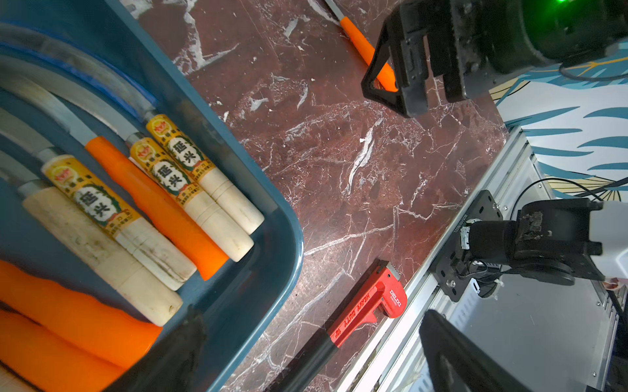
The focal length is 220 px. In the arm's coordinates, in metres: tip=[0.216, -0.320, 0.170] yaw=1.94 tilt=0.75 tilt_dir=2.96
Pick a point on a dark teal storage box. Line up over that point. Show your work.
Dark teal storage box: pixel (240, 298)
Going straight down, the gripper lands at: (253, 270)
Offset right in the picture ~ -0.012 m
Offset up in the picture ~ -0.022 m
Picture right, in the arm's axes = (cos(yaw), sin(yaw)) = (cos(1.94), sin(1.94)) = (-0.361, 0.933)
Picture up, in the arm's axes = (-sin(yaw), cos(yaw)) = (-0.933, -0.361)
Move = offset right * picture right + offset up * picture up = -0.012 * (-0.361, 0.933) + (-0.022) * (-0.933, -0.361) = (0.025, -0.003) m
New position = tip + move = (0.216, -0.320) + (0.025, -0.003) = (0.241, -0.323) m
Distance to move = sqrt(0.025**2 + (-0.003)**2) = 0.025 m
Lined up before the move (within 0.02 m)? 0.025 >= 0.02, so no
